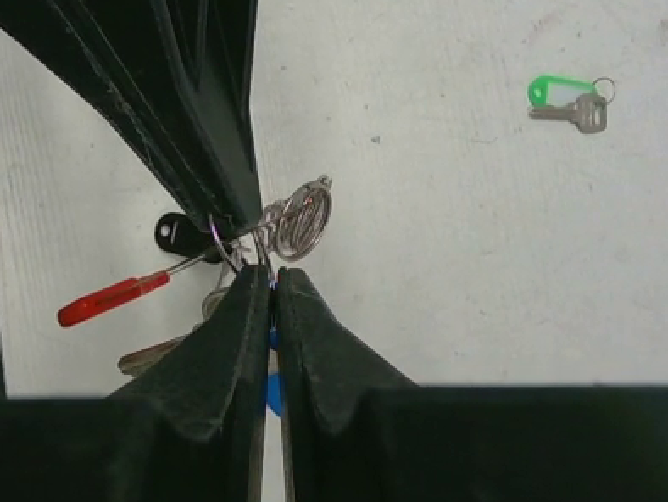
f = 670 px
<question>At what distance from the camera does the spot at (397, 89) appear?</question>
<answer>40.2 cm.</answer>
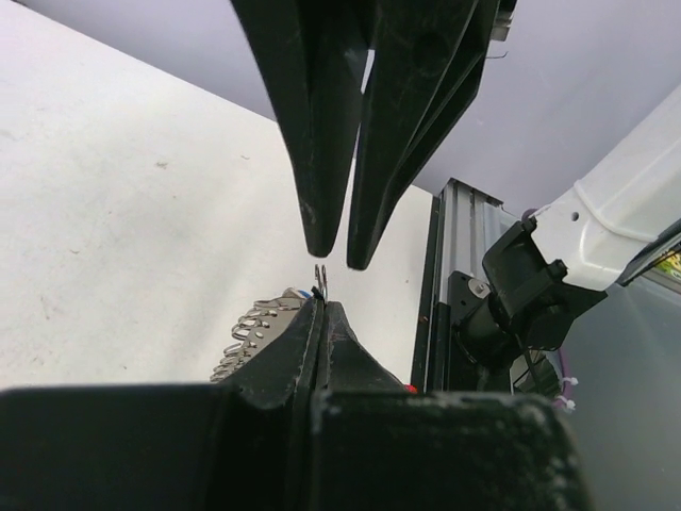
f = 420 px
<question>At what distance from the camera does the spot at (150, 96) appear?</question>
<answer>52.7 cm.</answer>
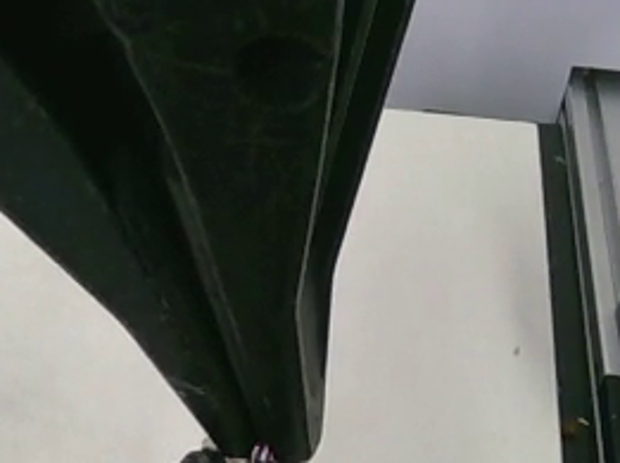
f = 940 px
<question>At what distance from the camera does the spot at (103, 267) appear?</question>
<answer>10.7 cm.</answer>
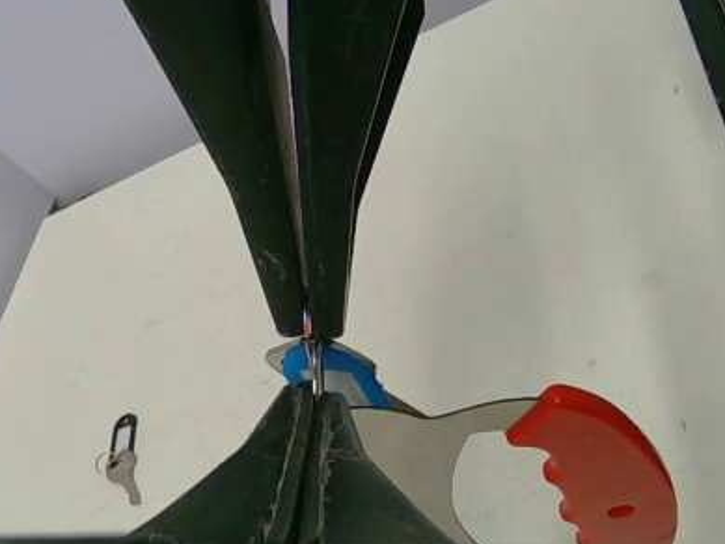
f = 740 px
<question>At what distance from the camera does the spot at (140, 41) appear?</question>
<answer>74.4 cm.</answer>
